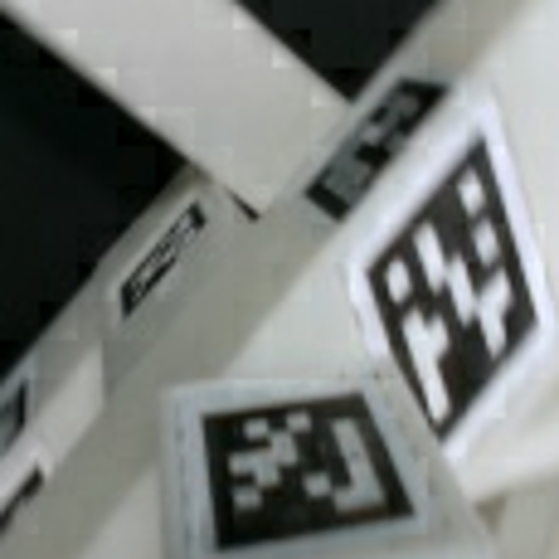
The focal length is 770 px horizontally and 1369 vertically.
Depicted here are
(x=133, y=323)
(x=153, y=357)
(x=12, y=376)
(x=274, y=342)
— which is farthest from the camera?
(x=12, y=376)

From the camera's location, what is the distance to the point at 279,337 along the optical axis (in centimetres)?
12.5

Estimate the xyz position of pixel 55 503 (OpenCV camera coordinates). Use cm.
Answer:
(-4.0, 2.3, 13.7)

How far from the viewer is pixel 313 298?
12.9 centimetres

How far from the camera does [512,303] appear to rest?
5.51 inches

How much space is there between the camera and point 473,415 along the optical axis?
5.51 inches

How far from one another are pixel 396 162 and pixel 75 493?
0.213 feet

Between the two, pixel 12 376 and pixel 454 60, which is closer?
pixel 454 60

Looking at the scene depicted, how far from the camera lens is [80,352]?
0.583 feet

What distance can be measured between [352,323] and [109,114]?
3.31 inches

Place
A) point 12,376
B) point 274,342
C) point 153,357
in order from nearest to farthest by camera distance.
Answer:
point 274,342 < point 153,357 < point 12,376

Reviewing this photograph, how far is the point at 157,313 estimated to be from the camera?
16.3 cm

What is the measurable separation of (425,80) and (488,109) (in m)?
0.013

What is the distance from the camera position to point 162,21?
16.0cm

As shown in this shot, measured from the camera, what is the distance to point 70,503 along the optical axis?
134mm

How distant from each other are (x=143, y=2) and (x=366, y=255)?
0.058 m

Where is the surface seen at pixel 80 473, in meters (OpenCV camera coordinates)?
(-0.036, 0.020, 0.137)

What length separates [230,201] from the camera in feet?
0.560

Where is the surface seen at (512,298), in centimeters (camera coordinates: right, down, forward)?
(4.2, 0.2, 14.0)

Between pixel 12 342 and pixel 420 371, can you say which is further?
pixel 12 342

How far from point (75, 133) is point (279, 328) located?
8.5cm

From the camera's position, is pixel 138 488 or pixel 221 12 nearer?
pixel 138 488
